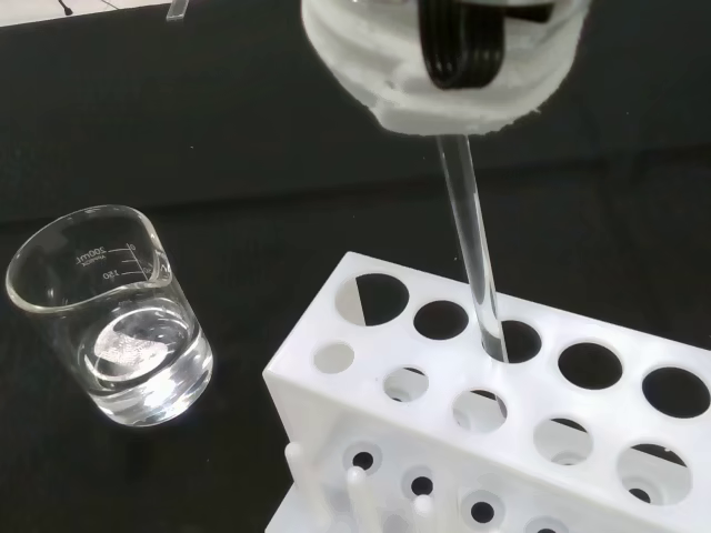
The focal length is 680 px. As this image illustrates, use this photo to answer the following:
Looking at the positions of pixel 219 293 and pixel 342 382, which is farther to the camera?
pixel 219 293

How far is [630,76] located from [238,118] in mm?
305

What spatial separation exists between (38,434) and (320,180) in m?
0.24

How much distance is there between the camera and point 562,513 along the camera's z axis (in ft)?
0.94

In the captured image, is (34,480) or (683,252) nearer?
(34,480)

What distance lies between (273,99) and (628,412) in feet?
1.36

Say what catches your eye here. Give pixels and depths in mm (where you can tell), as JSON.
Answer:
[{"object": "rod", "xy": [473, 244]}, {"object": "rack", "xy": [291, 388], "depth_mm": 260}]

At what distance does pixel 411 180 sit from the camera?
46.7cm

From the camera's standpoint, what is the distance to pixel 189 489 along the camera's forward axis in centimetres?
32.9

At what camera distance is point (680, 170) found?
0.44m

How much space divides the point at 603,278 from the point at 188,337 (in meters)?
0.23

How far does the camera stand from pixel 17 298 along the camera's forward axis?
29.5 centimetres

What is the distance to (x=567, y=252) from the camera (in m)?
0.40

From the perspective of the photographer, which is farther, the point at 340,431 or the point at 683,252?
the point at 683,252

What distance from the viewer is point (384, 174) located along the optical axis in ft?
1.56

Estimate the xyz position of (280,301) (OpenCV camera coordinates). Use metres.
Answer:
(-0.047, 0.020, 0.405)

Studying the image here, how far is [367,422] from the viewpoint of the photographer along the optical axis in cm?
25.4

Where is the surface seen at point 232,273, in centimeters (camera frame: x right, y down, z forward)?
(-7.9, 0.4, 42.7)
